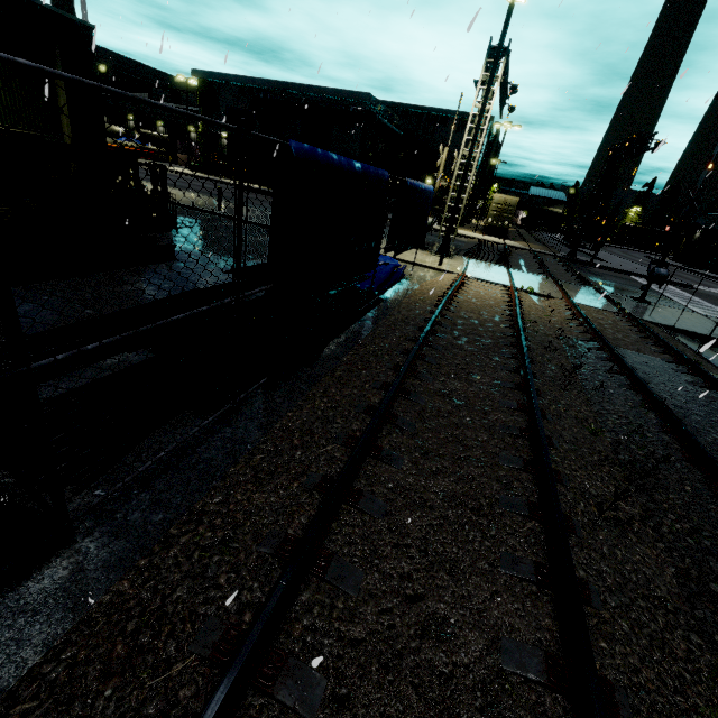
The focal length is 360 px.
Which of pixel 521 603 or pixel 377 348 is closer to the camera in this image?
pixel 521 603

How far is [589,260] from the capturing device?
3319 centimetres

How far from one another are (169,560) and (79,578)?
0.61m

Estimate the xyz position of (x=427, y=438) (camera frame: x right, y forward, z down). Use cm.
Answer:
(89, 465, 102)

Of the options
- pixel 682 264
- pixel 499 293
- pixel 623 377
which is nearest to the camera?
pixel 623 377

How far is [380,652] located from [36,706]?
198cm

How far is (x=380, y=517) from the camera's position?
11.1 ft

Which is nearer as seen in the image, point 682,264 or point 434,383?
point 434,383

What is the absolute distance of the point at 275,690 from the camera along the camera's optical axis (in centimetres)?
211

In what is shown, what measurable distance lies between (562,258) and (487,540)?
34.8 m

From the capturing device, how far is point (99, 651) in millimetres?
2227

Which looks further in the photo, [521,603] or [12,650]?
[521,603]

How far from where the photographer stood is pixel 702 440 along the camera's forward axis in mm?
5934

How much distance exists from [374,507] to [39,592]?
257cm

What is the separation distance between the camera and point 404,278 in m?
13.4

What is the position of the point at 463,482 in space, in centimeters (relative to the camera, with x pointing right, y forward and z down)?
(118, 403, 139)

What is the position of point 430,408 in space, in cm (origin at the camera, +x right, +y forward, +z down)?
(105, 529, 74)

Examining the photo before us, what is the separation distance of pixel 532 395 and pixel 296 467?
4.02 meters

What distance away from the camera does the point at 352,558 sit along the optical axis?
2.99 meters

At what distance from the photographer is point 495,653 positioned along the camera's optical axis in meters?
2.55

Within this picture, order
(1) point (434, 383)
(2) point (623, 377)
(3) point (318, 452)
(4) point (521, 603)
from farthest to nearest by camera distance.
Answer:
(2) point (623, 377), (1) point (434, 383), (3) point (318, 452), (4) point (521, 603)

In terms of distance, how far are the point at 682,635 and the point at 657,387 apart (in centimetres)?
625

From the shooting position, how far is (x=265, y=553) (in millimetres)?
2875
